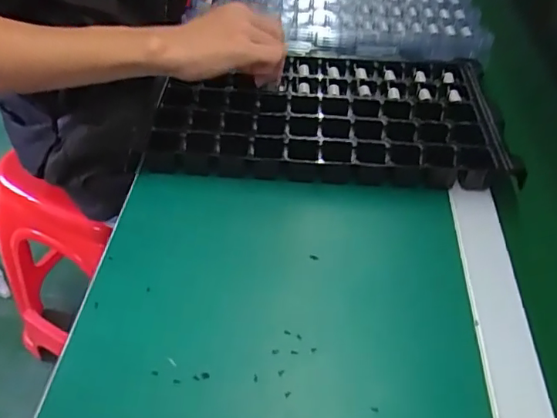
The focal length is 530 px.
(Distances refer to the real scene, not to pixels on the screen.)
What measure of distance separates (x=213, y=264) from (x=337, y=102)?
9.22 inches

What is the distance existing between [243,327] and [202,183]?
159 mm

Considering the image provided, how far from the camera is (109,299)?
1.335ft

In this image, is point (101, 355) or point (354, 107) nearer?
point (101, 355)

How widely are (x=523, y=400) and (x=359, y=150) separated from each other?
0.826 ft

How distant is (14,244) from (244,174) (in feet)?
1.934

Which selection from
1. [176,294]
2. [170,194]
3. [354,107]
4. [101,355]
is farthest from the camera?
[354,107]

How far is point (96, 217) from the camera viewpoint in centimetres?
74.3

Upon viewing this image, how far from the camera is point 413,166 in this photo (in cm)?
48.2

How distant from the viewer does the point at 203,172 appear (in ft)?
1.675

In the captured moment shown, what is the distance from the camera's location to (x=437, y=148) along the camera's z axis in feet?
1.676

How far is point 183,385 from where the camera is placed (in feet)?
1.196

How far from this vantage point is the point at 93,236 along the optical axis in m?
0.808

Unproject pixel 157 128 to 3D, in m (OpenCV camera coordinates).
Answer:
(-0.116, -0.077, 0.511)

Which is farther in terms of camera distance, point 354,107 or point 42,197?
point 42,197

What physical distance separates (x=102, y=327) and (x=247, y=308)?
0.107 meters

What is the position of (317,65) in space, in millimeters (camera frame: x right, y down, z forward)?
(44, -164, 608)

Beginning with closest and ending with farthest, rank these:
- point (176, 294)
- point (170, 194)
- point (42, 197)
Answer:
1. point (176, 294)
2. point (170, 194)
3. point (42, 197)

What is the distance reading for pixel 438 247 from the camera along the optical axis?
0.448 meters

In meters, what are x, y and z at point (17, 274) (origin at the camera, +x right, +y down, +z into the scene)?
(-0.490, 0.124, 1.003)

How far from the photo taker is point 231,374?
0.372 meters

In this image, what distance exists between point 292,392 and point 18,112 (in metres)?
0.573
